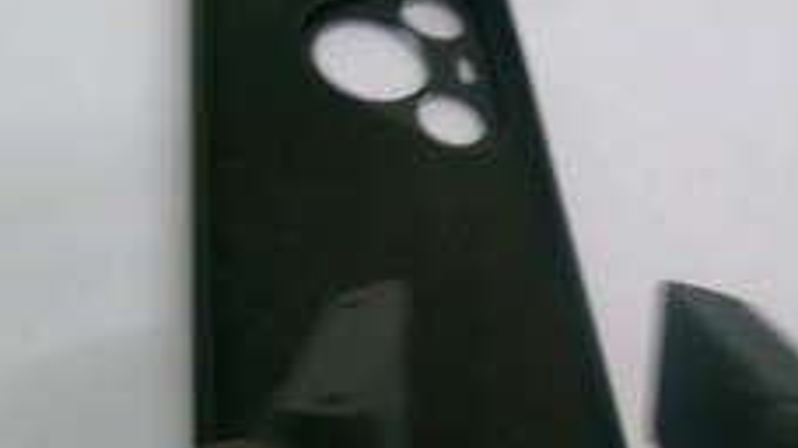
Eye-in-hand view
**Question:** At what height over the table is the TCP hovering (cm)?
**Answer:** 4.3cm.

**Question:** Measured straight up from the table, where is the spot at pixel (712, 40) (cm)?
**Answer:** 0.0cm.

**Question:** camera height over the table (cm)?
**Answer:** 13.5cm.

